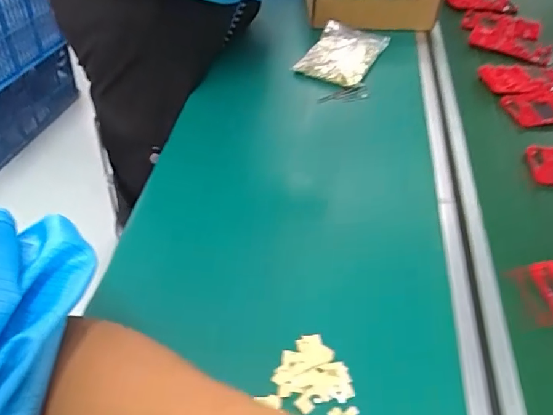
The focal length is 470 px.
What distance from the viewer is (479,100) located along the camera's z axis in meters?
0.677

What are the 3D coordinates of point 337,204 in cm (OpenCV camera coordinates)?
(10.0, -0.5, 77.4)

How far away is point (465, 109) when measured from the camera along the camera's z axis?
27.16 inches

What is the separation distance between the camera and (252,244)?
83.6 cm

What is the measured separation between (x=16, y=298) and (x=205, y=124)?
520 millimetres

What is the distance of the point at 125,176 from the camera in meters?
0.712

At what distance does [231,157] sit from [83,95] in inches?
50.67

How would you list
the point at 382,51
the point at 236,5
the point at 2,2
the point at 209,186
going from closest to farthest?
the point at 236,5 < the point at 382,51 < the point at 209,186 < the point at 2,2

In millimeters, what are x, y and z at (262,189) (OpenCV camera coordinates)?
(-23, -29, 784)

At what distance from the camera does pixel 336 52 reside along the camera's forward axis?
687mm

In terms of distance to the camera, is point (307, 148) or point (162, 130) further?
point (307, 148)

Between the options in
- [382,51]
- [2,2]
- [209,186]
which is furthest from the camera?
[2,2]

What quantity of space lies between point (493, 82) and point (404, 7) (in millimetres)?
196

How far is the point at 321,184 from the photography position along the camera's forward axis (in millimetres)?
756

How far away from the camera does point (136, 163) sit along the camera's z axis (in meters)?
0.688

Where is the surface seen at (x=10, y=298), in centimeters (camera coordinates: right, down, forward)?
(-12.1, 4.2, 21.7)

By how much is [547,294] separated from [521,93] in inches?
13.00

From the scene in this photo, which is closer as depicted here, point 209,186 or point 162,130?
point 162,130

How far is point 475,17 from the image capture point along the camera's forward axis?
82.3 centimetres

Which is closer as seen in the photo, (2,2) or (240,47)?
(240,47)

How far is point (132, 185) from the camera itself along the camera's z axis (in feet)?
2.352

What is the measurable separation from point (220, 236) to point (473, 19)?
1.911 feet

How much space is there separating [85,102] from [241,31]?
134.7cm
